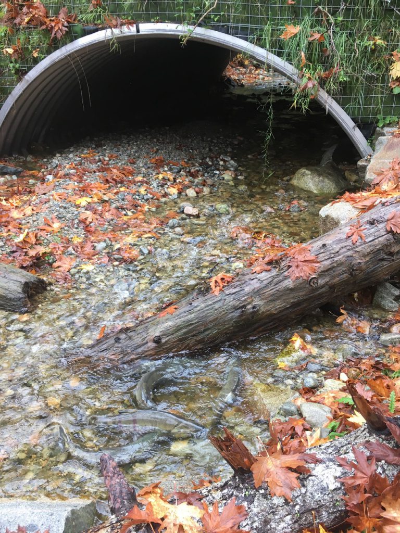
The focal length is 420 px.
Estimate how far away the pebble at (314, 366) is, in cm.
373.2
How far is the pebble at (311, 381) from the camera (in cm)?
355.1
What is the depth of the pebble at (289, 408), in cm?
320.9
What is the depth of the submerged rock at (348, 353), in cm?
382.0
